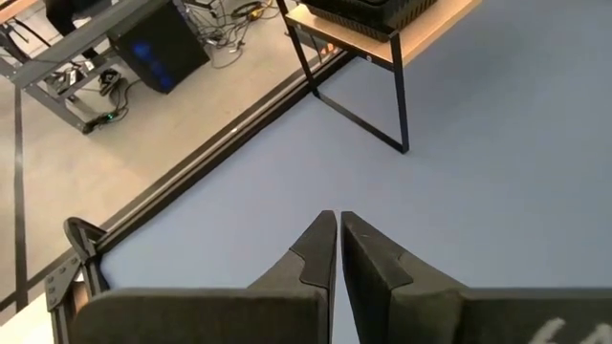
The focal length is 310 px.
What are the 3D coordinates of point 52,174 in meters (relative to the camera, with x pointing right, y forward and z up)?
(-1.916, 2.285, 0.006)

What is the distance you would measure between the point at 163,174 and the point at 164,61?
915 millimetres

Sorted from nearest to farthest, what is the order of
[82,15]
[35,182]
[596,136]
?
[596,136] → [35,182] → [82,15]

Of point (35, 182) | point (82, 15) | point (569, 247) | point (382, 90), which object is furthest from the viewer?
point (82, 15)

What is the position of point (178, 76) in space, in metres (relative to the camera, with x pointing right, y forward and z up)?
(-1.005, 2.374, 0.758)

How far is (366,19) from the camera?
300 mm

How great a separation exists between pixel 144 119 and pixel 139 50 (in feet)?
1.60

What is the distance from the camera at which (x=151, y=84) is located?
7.708ft

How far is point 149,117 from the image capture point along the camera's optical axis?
2285 mm

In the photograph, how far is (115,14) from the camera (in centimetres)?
206.1

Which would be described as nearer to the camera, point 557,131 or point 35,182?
point 557,131

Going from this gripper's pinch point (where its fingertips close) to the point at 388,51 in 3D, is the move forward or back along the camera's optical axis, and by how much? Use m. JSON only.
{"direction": "forward", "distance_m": 0.202}

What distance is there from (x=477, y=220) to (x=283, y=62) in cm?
200.6

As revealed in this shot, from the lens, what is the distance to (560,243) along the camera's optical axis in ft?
1.01

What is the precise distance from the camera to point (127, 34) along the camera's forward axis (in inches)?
79.02

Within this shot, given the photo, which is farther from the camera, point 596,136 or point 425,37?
point 596,136

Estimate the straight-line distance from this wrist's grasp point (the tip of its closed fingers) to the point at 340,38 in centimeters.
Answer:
29.7

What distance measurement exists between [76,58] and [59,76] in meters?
0.20

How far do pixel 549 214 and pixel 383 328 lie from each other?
35.8cm

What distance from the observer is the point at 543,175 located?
1.148 feet

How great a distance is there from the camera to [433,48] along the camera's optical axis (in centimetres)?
51.7

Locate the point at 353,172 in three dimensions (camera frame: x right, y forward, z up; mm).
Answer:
(62, 430, 4)

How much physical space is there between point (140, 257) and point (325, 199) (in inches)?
11.70

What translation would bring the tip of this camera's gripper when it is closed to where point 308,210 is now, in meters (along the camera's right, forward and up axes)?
(-0.010, 0.310, -0.029)

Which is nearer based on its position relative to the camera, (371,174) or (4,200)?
(371,174)

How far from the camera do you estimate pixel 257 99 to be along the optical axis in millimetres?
1991

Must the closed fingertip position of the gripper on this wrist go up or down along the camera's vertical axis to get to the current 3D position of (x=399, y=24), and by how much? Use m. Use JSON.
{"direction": "up", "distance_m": 0.170}
